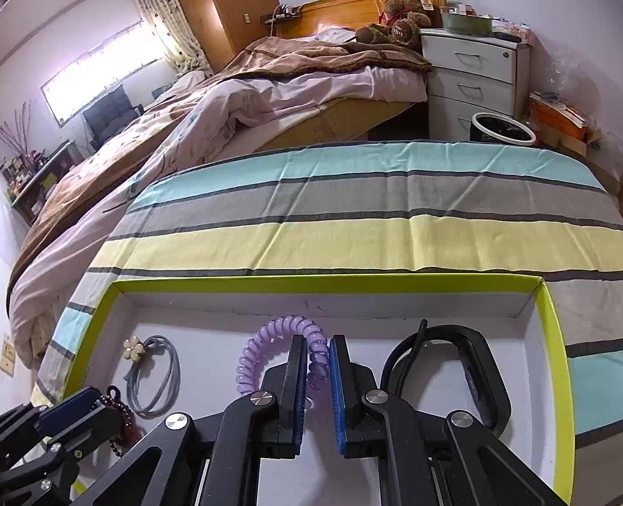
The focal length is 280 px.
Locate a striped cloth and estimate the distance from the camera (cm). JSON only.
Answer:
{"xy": [362, 226], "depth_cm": 19.0}

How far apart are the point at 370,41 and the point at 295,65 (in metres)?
0.454

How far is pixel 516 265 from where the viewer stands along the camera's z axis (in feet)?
0.452

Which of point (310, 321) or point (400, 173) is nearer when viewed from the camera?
point (310, 321)

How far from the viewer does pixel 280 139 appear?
0.720 meters

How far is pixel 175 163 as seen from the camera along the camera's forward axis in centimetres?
54.9

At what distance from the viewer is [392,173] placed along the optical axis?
22.1 cm

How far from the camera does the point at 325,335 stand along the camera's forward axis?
0.138 meters

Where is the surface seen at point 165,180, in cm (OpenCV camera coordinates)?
(-20.1, -10.4, 33.5)

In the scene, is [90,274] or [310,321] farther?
[90,274]

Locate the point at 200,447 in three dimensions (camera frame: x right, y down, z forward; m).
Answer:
(-0.032, 0.054, 0.059)

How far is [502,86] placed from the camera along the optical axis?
2.254ft

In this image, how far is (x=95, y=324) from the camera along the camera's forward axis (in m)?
0.155

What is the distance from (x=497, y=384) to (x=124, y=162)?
905 millimetres

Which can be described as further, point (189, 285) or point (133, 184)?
point (133, 184)

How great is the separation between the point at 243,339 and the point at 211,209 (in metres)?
0.153

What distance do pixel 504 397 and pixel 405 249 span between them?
0.109m

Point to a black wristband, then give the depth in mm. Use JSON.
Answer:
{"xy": [478, 369], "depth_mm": 94}

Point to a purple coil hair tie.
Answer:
(269, 346)

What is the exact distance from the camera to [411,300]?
0.122 m
